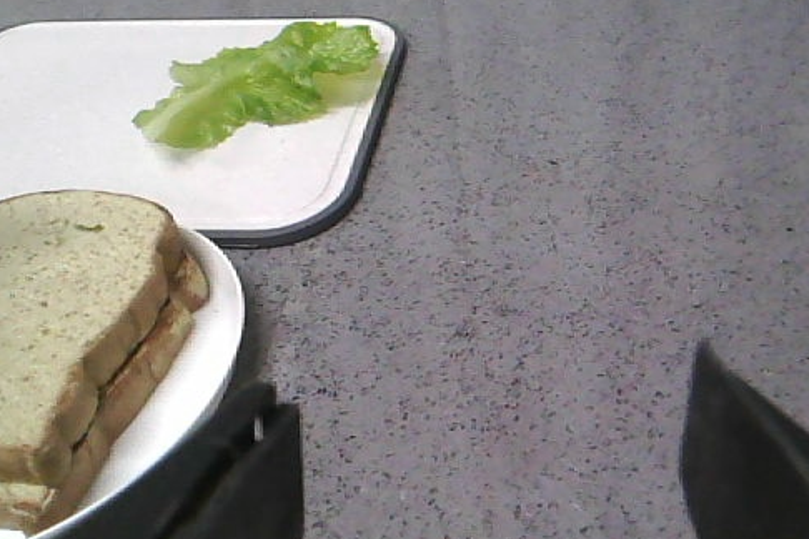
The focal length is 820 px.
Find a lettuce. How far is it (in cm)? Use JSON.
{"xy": [230, 90], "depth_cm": 49.5}
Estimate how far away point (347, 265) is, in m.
0.40
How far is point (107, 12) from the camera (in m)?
0.64
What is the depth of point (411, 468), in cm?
30.7
